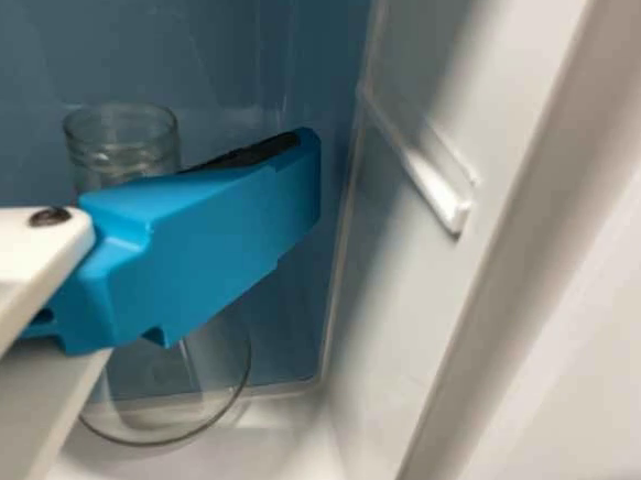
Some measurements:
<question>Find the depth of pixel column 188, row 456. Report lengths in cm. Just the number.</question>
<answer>21</answer>
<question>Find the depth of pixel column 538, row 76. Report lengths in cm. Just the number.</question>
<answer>7</answer>
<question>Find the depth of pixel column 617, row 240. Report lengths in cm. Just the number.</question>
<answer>8</answer>
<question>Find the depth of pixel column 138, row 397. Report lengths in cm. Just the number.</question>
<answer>22</answer>
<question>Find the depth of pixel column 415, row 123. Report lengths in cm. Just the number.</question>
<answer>12</answer>
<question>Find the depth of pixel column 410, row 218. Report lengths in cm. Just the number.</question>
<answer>12</answer>
